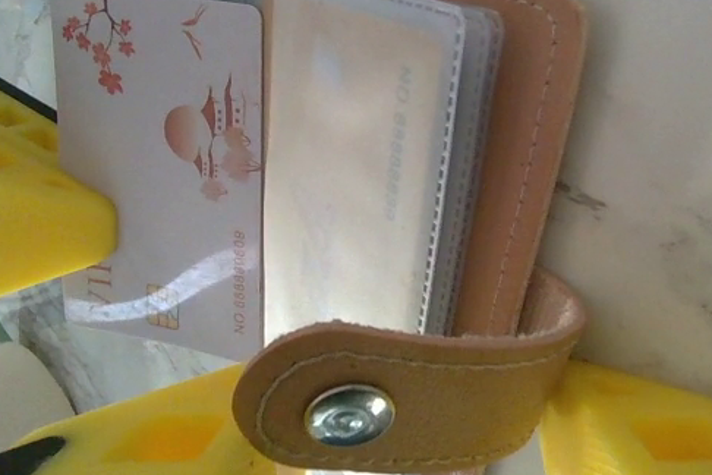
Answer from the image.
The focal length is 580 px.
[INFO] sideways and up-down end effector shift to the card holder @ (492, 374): right 0.008 metres and up 0.019 metres
